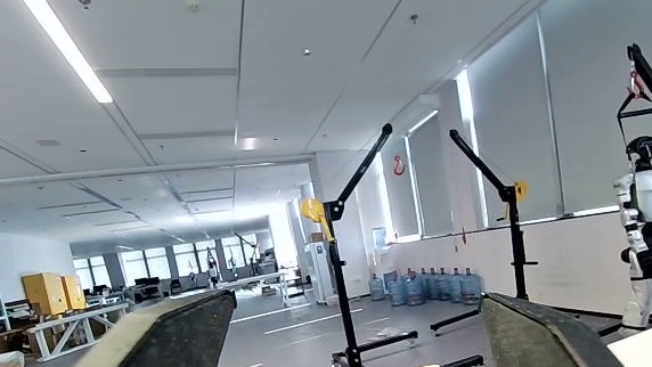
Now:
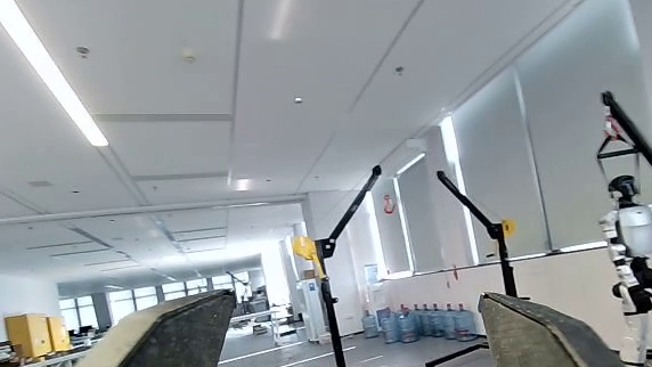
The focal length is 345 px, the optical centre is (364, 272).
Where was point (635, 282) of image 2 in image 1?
[645, 247]
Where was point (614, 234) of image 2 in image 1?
[628, 198]
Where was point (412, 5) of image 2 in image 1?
out of view
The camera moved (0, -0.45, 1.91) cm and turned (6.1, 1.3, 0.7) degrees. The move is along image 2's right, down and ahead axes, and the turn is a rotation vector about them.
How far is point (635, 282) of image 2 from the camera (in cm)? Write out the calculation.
Match in image 1: (645, 247)
Lens distortion: small
Corrected for the turn = (645, 247) rotated by (-6.1, -1.3, -0.7) degrees = (631, 281)
Parallax in x = 631 − 635 = -4 px, too small to triangulate
Depth ≈ 179.7 cm
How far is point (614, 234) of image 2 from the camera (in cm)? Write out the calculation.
Match in image 1: (628, 198)
Lens distortion: small
Corrected for the turn = (628, 198) rotated by (-6.1, -1.3, -0.7) degrees = (611, 234)
Parallax in x = 611 − 614 = -3 px, too small to triangulate
Depth ≈ 183.5 cm
